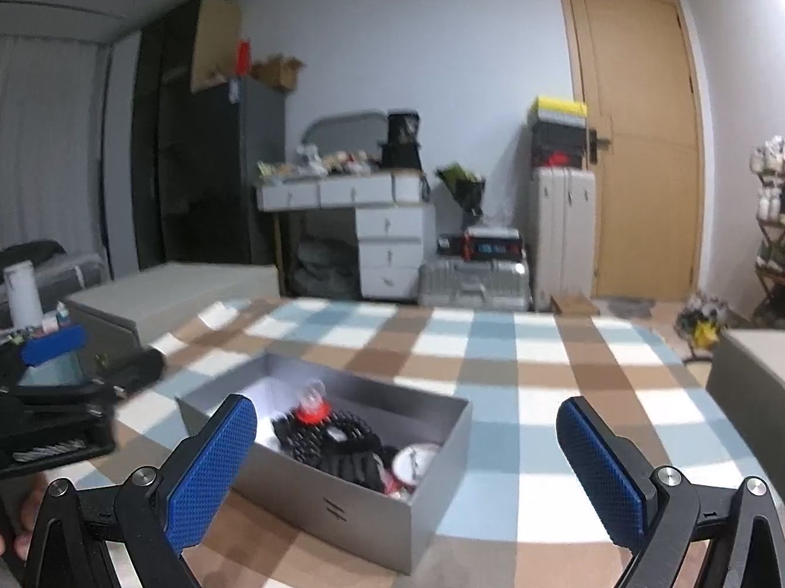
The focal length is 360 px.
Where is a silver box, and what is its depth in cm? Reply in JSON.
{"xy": [497, 286], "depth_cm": 145.7}
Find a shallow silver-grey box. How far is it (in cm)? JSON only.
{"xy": [390, 532], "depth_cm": 14.5}
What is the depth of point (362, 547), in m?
0.159
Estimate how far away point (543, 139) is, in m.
1.529
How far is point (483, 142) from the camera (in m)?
1.962
